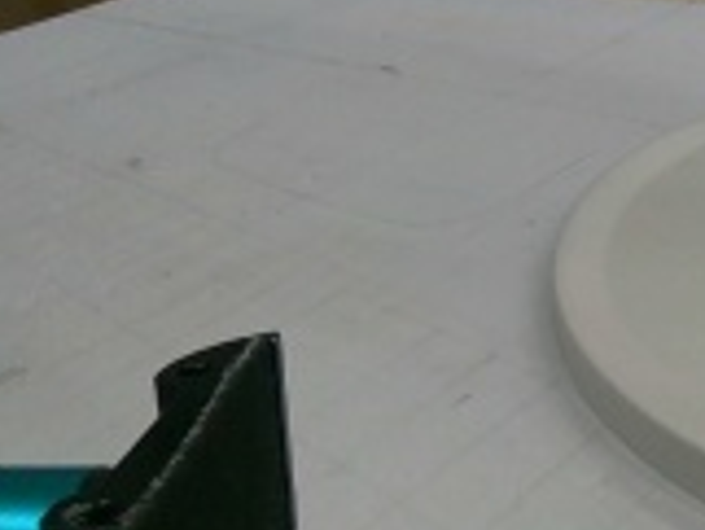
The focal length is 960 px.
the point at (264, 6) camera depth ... 58.9 centimetres
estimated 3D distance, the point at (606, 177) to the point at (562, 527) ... 12.9 centimetres
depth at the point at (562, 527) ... 17.2 centimetres
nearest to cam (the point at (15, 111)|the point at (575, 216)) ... the point at (575, 216)
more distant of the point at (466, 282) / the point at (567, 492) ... the point at (466, 282)
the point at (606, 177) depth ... 27.1 centimetres
